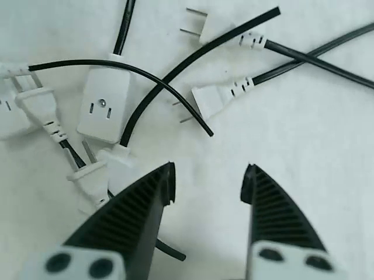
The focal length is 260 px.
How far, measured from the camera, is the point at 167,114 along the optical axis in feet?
0.595

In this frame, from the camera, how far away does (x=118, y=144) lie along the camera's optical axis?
0.572 ft

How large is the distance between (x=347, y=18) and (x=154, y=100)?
0.428 ft

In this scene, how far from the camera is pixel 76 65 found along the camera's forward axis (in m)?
0.183

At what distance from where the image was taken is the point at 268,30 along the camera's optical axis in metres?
0.165

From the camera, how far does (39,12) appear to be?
180 mm

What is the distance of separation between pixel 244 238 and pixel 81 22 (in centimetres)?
18.8

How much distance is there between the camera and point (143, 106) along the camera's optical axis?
6.83 inches

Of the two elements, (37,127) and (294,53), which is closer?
(294,53)

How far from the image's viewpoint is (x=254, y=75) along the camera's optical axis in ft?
0.560

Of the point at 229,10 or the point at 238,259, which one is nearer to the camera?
the point at 229,10

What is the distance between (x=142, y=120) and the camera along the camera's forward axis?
0.184 m

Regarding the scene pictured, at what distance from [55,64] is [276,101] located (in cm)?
14.3

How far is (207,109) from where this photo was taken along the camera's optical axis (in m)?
0.167

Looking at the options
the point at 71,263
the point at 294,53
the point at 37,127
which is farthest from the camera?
the point at 37,127

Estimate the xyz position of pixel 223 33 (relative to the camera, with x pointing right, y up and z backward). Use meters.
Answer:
(0.018, 0.065, -0.160)

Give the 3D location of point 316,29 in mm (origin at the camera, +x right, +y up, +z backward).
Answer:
(75, 68, -162)

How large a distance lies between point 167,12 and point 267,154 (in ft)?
0.374

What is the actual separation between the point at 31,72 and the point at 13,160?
6.9cm

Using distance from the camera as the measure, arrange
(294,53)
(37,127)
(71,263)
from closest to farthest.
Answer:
(71,263) < (294,53) < (37,127)

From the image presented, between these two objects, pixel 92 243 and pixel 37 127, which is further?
pixel 37 127

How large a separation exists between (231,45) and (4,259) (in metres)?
0.248

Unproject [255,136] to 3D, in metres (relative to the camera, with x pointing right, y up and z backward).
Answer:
(0.042, 0.002, -0.177)
